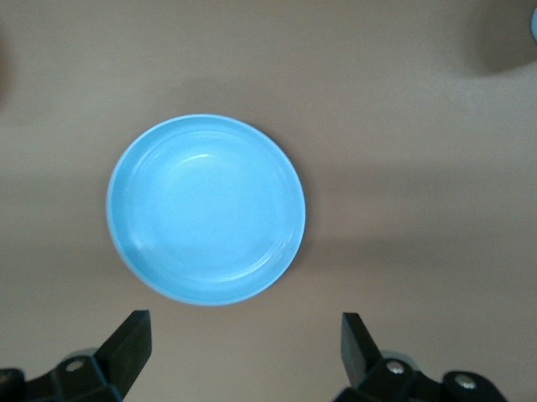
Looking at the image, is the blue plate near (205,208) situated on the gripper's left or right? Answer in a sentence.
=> The answer is left.
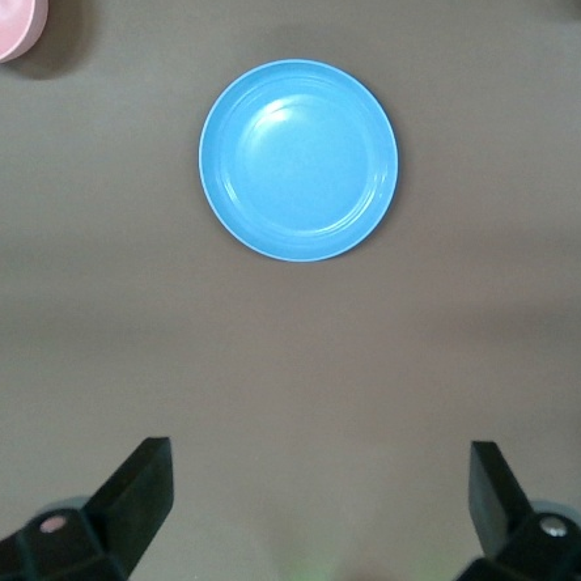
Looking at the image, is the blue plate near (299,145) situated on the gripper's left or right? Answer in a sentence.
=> The answer is left.
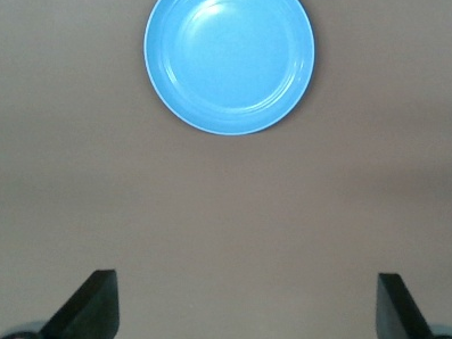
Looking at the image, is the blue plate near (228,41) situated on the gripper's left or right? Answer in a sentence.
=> The answer is left.
